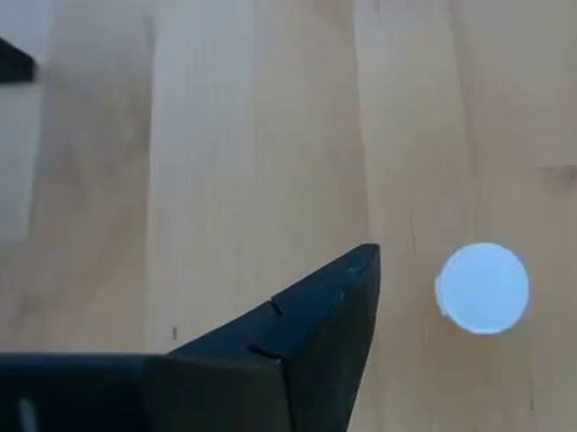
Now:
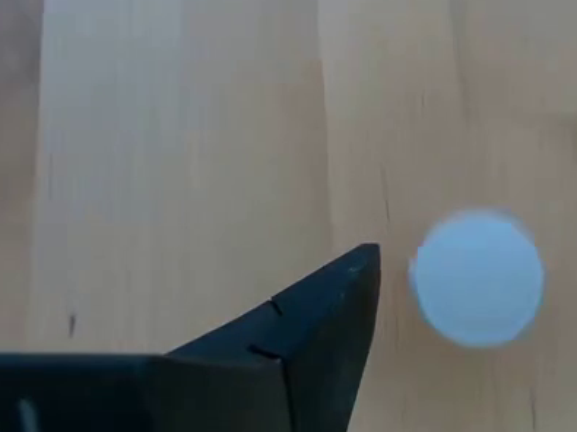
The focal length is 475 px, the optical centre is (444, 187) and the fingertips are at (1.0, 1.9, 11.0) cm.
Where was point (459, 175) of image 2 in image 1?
[469, 215]
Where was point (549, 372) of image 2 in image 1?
[546, 372]
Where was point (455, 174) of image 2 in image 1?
[465, 214]
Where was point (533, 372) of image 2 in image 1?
[533, 373]
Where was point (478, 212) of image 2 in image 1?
[484, 243]
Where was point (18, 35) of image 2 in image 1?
[132, 114]
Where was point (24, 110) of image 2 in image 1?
[137, 171]
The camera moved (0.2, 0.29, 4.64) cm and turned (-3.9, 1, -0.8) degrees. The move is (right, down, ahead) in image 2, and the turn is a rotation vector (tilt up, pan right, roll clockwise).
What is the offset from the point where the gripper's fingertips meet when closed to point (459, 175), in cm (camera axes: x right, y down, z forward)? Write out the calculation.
Match in image 1: (469, 215)
Lens distortion: small, but the point shifts too little to triangulate reliably
Depth by eye ≈ 16.0 cm
Right of the camera = (x - centre x) × depth / focal length = (459 - 444) × 16.0 / 475 = 0.5 cm
Down from the camera = (y - centre y) × depth / focal length = (175 - 187) × 16.0 / 475 = -0.4 cm
From the fingertips = (right, down, depth) - fingertips = (0.5, -0.4, 16.0) - (1.0, 1.9, 11.0) = (-0.5, -2.3, 5.0) cm
Between the fingers? no
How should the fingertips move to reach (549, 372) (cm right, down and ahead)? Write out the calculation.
Match in image 1: (546, 372)
Lens distortion: small
Without the rotation = (546, 372) rotated by (3.9, -1, 0.8) degrees = (533, 336)
Disparity in y = 336 - 372 = -36 px
Pixels from centre = 336 - 187 = 149 px
Depth = (focal length × move down - pixels from centre × move ahead) / disparity = (475 × 0.29 - 149 × 4.64) / (-36) = (137.75 - 691.36) / (-36) = -553.61 / (-36) = 15.4 cm
Right of the camera = (x - centre x) × depth / focal length = (549 - 444) × 15.4 / 475 = 3.4 cm
Down from the camera = (y - centre y) × depth / focal length = (372 - 187) × 15.4 / 475 = 6.0 cm
From the fingertips = (right, down, depth) - fingertips = (3.4, 6.0, 15.4) - (1.0, 1.9, 11.0) = (2.4, 4.1, 4.4) cm
Between the fingers? no
